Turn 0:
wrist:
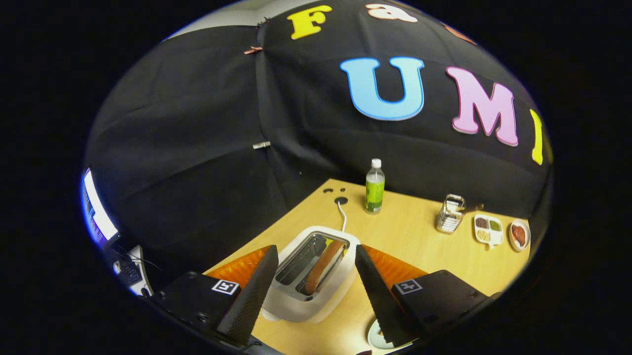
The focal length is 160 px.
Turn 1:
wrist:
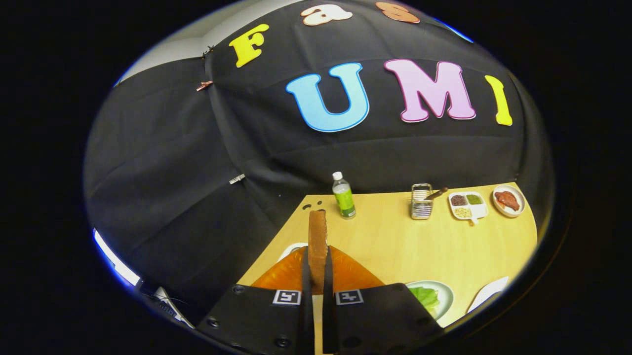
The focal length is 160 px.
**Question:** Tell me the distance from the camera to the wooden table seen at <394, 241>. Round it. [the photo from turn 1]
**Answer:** around 0.44 m

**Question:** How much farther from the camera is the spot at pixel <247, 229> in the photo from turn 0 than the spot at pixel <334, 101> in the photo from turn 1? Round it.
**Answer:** 0.22 m

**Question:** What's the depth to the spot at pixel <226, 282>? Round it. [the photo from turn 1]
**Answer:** around 0.60 m

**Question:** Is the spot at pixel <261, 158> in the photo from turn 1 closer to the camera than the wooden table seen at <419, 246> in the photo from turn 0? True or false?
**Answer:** false

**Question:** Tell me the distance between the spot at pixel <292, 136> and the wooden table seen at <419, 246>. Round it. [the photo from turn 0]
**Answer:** around 0.78 m

